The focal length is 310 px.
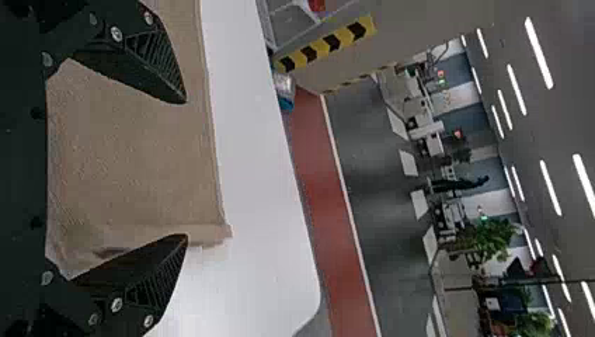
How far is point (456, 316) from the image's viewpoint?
21.205 ft

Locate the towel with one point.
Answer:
(141, 155)

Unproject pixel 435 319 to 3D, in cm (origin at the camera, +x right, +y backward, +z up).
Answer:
(226.5, -512.3, -257.9)

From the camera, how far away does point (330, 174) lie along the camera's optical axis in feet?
10.111

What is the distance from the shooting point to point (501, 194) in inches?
448.55

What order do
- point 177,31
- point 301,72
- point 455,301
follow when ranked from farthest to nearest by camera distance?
point 455,301 → point 301,72 → point 177,31

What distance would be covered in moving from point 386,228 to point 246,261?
4068 mm

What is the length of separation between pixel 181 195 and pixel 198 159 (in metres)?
0.049

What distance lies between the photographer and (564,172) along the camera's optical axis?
5.591 meters

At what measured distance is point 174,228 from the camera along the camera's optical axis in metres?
0.290

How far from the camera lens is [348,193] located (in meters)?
3.300

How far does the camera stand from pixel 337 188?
10.305 feet

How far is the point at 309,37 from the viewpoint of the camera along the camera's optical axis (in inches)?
86.52

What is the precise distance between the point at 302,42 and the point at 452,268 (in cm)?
767.3

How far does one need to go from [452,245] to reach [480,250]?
0.641m

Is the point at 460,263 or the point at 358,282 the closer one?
the point at 358,282

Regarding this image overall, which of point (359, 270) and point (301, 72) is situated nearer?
point (301, 72)

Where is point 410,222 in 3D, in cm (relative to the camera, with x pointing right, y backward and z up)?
(197.7, -554.8, -100.9)
